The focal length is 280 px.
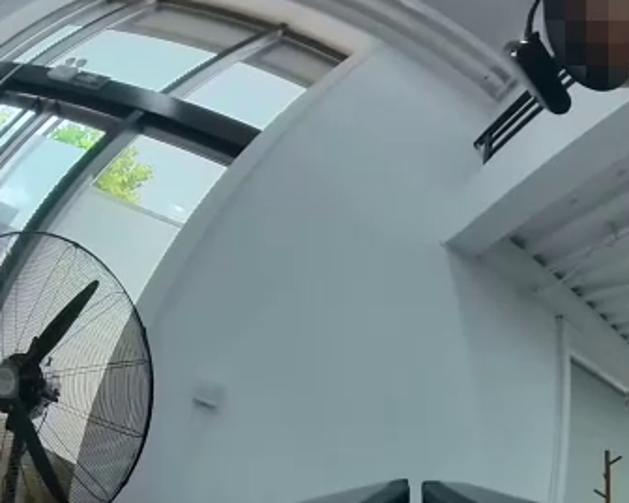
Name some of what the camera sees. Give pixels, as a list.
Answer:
- standing fan (23,391)

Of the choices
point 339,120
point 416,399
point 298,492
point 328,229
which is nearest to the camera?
point 298,492

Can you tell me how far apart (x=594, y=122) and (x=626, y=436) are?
322.4cm

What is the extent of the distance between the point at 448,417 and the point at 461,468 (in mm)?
284

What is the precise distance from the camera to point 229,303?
1210mm

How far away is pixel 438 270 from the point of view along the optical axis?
153.9 cm

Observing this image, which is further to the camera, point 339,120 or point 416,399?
point 339,120

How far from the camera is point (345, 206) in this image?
1.59 m

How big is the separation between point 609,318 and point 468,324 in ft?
5.99

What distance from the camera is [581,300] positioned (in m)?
1.70

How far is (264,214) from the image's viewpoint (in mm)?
1459

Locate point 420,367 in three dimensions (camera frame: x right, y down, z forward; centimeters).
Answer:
(49.4, 55.3, 121.7)

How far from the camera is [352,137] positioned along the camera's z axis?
6.238 feet

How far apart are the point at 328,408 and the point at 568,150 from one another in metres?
1.50

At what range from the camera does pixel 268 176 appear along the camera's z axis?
62.17 inches

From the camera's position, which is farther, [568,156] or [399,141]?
[399,141]

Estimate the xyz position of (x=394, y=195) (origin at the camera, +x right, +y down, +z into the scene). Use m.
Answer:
(0.465, -0.357, 1.731)

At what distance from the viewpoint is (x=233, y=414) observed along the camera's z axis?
0.99 meters
